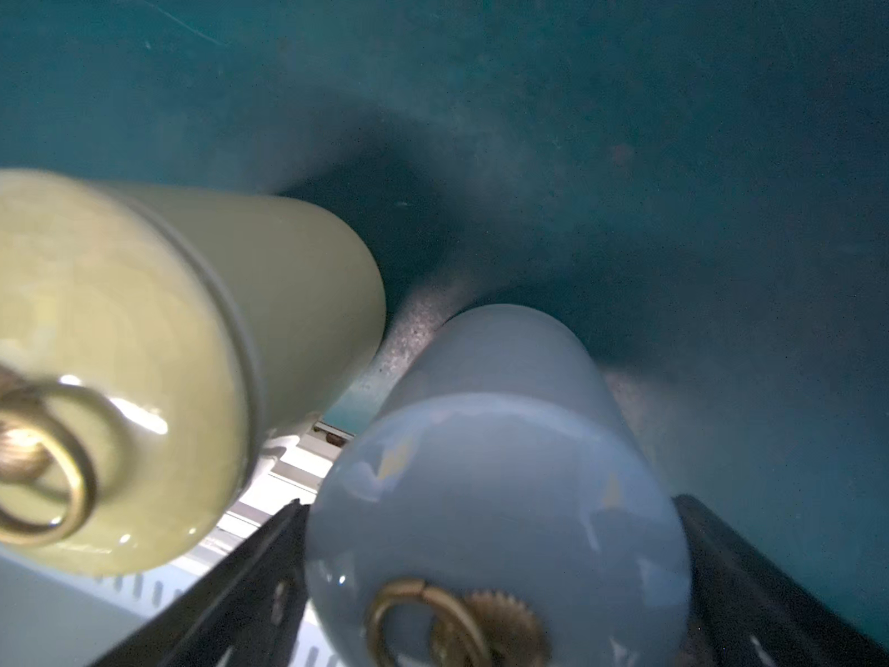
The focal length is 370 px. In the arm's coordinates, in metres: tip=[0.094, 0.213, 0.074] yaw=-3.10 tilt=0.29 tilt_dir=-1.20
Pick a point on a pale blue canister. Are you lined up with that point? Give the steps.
Pale blue canister: pixel (486, 404)
Where the gripper would land: (484, 531)
Error right in the picture ≈ 0.003 m
Error up in the picture ≈ 0.041 m
Picture right, in the arm's axes = (cos(yaw), sin(yaw)) = (cos(-3.10), sin(-3.10)) = (-0.999, -0.042)
Picture up, in the arm's axes = (-sin(yaw), cos(yaw)) = (0.042, -0.999)
Move = error right * picture right + error up * picture up = 0.003 * (-0.999, -0.042) + 0.041 * (0.042, -0.999) = (-0.001, -0.041) m
Goal = tip + move = (0.094, 0.213) + (-0.001, -0.041) = (0.093, 0.172) m
Length of the move = sqrt((-0.001)^2 + (-0.041)^2) = 0.041 m
Lined up (within 0.02 m)? 0.041 >= 0.02, so no
